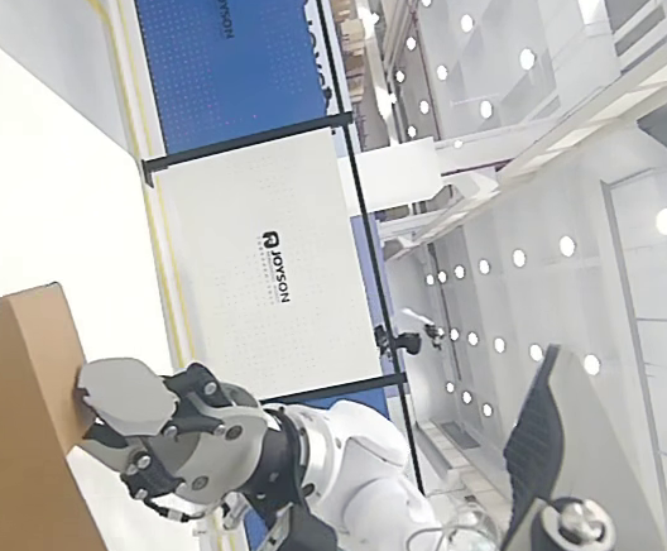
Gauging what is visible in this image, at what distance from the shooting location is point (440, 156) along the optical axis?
5934 mm

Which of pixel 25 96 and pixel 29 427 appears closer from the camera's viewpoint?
pixel 29 427

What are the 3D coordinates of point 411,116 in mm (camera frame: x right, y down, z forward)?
(812, -1678, 6747)

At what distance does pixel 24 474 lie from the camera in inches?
10.52

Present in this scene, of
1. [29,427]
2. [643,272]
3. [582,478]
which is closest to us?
[582,478]

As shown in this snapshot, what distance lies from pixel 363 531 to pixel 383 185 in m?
5.27

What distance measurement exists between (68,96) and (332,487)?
7.943 ft

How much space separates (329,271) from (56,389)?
2.88 m

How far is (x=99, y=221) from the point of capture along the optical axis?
643 mm

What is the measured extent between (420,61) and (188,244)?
175.97 inches

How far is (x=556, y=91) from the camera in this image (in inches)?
217.08

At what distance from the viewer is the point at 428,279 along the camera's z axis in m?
7.04

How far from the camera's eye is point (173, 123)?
3.21 meters

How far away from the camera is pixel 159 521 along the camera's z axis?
65.0 centimetres

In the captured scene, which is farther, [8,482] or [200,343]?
[200,343]

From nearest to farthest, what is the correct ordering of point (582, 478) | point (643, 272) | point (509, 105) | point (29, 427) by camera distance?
point (582, 478)
point (29, 427)
point (643, 272)
point (509, 105)

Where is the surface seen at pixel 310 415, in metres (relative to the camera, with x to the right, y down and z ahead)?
(-0.016, 0.099, 0.427)

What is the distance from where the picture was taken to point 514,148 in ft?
19.38

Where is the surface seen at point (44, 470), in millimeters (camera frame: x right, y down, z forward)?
(-138, 94, 269)

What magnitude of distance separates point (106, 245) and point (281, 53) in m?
2.77

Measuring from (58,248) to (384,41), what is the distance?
667.8 centimetres

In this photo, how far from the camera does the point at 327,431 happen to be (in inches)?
16.38

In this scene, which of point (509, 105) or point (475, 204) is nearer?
point (509, 105)
